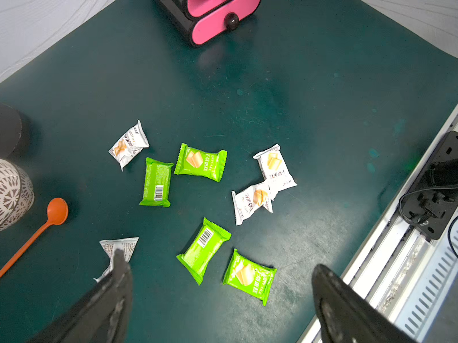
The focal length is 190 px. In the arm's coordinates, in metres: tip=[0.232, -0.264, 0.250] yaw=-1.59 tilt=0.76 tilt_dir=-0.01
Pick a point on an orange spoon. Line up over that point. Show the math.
Orange spoon: pixel (25, 246)
Going straight down, the gripper lands at: (223, 241)
Error right in the picture ≈ -0.326 m
Error up in the picture ≈ -0.009 m
Picture right, in the arm's axes = (cos(yaw), sin(yaw)) = (cos(-1.59), sin(-1.59)) = (-0.019, -1.000)
Picture up, in the arm's axes = (-sin(yaw), cos(yaw)) = (1.000, -0.019)
Move = error right * picture right + error up * picture up = -0.326 * (-0.019, -1.000) + (-0.009) * (1.000, -0.019) = (-0.003, 0.326) m
Target = tip + move = (0.232, -0.264) + (-0.003, 0.326) = (0.229, 0.062) m
Length of the move = sqrt((-0.003)^2 + 0.326^2) = 0.326 m
Lined up already (within 0.02 m)? 0.326 >= 0.02, so no
